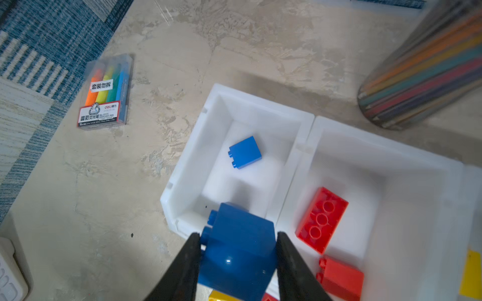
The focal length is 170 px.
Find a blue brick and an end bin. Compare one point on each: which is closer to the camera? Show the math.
Blue brick: pixel (240, 255), depth ≈ 8.3 cm
End bin: pixel (198, 156), depth ≈ 20.9 cm
Compare the depths: 8.3 < 20.9
Closer to the camera: blue brick
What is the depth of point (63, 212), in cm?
30.0
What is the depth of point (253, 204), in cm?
24.0
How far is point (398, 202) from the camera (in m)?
0.177
